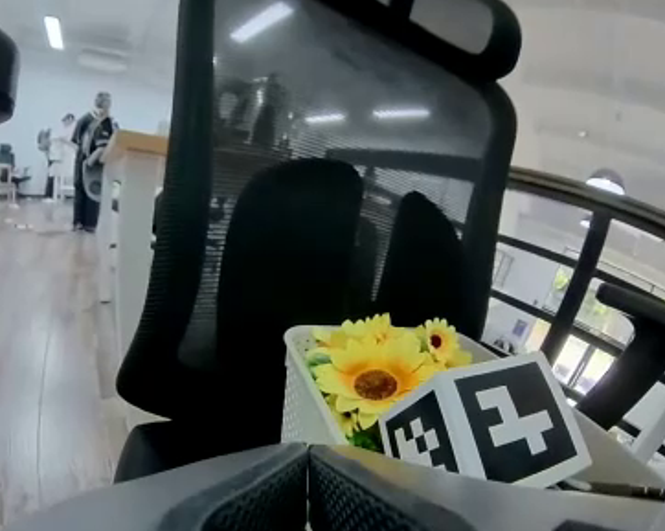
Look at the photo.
> Which is nearer in depth, the basket near column 307, row 392 or point column 254, row 54?
basket near column 307, row 392
> Compare the depth of point column 83, row 456 and point column 522, row 171; which is closer to the camera?
point column 83, row 456
> How far is the basket near column 307, row 392 to point column 254, row 54 (inches)? No need to be exact. Number only.
12
> Estimate the camera's range to point column 373, row 528. In inches, please. No need to be exact. Number only.
2
> How far into the scene is point column 386, row 215, counting from the camera (inches)? No need to be exact. Number only.
12
> At what distance from the camera does point column 465, row 234 appear (inches)? No need to be exact. Number only.
15
> please estimate depth for point column 123, row 157
In inches, please. No need to be exact. Number only.
13
